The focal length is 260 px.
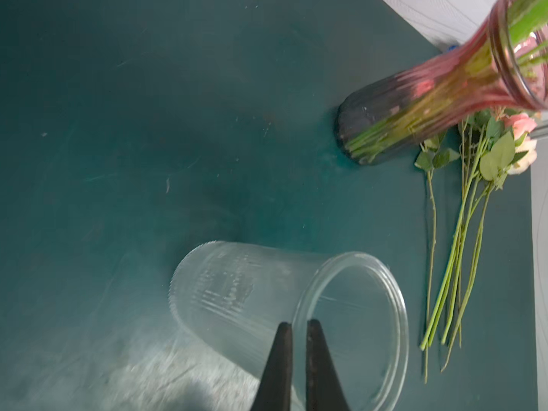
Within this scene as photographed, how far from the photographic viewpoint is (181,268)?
0.260m

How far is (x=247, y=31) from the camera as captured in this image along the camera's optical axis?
0.319 m

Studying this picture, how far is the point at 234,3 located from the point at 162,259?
295mm

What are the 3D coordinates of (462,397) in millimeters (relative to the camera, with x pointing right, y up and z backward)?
(320, -303, -423)

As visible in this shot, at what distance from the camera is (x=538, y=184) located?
62.4cm

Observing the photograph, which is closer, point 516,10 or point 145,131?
point 516,10

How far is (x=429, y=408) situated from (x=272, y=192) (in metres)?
0.399

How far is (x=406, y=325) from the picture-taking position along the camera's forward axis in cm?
11.9

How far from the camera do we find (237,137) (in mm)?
303

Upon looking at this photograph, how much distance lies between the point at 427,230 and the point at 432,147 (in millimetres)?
137

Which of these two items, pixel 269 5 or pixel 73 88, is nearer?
pixel 73 88

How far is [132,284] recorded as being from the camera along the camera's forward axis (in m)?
0.252

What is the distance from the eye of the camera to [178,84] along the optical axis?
281 millimetres

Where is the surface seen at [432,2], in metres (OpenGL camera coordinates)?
(0.282, 0.338, -0.418)

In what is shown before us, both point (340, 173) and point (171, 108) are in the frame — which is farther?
point (340, 173)

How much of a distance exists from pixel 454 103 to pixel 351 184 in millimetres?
160

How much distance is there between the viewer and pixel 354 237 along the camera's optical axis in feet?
1.183
